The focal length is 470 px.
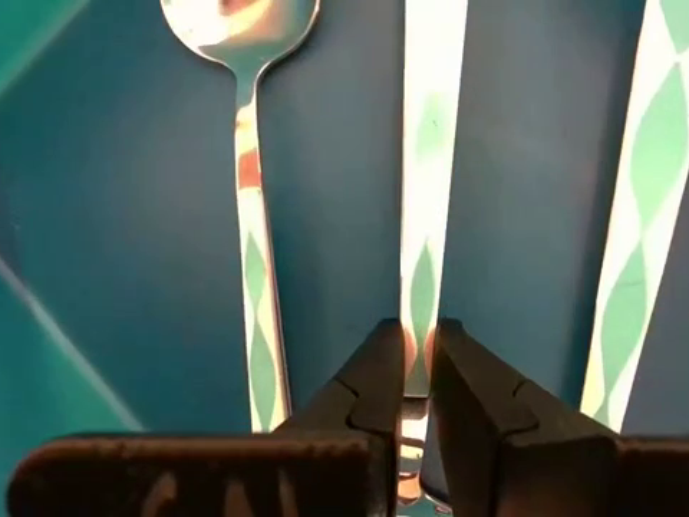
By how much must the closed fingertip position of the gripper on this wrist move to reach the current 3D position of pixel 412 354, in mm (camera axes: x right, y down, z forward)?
(0, 4, 0)

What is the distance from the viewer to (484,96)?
10.4cm

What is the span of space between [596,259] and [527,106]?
38mm

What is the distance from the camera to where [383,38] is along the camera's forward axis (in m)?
0.106

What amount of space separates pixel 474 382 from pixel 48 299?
10.9 centimetres

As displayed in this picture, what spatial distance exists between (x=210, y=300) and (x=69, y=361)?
4.2 centimetres

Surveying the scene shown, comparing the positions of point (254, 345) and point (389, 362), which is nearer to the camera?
point (389, 362)

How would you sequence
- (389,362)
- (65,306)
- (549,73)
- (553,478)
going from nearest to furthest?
(553,478) < (389,362) < (549,73) < (65,306)

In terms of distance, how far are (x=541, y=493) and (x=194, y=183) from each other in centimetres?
9.7

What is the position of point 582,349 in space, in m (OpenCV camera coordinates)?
(0.056, 0.022, 0.106)

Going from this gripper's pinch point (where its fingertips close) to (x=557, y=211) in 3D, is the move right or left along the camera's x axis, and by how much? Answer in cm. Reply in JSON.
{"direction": "right", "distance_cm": 3.3}

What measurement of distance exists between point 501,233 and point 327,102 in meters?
0.051

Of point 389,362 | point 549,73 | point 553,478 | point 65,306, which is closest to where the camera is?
point 553,478

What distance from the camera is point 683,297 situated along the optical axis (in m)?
0.102

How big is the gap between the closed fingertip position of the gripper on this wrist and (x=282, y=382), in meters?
0.035

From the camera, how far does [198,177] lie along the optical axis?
11.4cm

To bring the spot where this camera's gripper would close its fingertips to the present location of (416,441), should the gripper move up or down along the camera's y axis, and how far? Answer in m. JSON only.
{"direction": "down", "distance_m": 0.024}

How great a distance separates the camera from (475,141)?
106 millimetres

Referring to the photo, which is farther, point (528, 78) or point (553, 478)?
point (528, 78)

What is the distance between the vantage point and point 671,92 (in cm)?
9.7

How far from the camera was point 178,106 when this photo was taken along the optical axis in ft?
0.371

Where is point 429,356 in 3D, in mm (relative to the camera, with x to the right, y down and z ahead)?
(20, 23, 108)

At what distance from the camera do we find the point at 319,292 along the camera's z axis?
0.373 ft

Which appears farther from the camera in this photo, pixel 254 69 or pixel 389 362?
pixel 254 69

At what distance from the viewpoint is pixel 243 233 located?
4.44 inches

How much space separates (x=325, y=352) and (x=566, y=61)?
87 mm

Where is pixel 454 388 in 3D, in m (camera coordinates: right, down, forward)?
(0.019, 0.023, 0.081)
